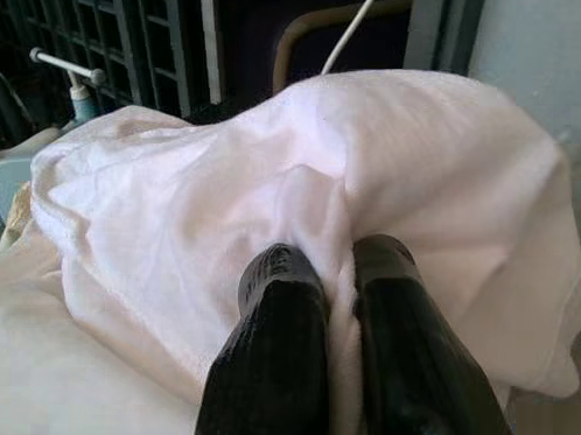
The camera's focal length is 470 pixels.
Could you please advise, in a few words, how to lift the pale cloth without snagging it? Pinch a fold, lift slowly
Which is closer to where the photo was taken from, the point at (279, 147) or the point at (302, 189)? The point at (302, 189)
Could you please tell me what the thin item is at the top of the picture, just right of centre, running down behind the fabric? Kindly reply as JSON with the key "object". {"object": "white cable"}
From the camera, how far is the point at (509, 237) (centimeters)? 11 centimeters
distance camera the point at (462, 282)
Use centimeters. 11 centimeters
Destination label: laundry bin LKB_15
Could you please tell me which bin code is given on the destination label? LKB_15
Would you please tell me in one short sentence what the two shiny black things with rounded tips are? They are the fingers of a gripper.
